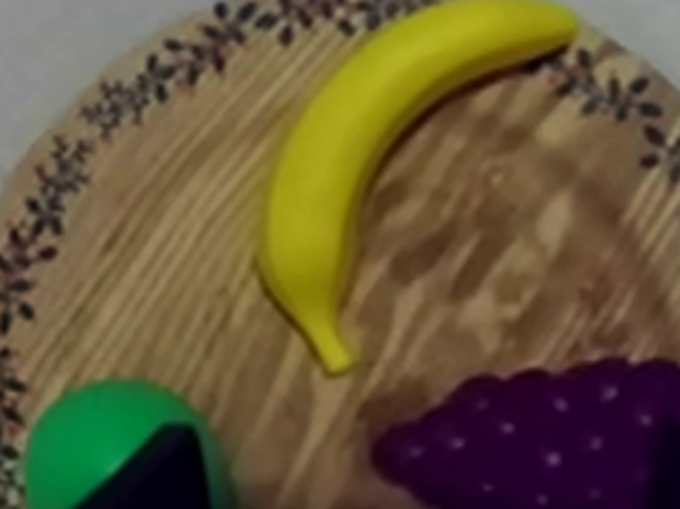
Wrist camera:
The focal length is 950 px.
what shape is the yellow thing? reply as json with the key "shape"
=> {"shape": "curved"}
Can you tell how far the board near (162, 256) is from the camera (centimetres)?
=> 36.0 cm or so.
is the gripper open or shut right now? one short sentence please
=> the gripper is open.
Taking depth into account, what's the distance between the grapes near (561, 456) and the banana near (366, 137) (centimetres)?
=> It comes to 12.9 cm.
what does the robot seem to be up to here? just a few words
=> picking up toy fruit
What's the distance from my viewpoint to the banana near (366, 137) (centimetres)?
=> Around 33.2 cm.
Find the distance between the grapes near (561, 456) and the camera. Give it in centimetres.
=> It's about 28.5 cm away.
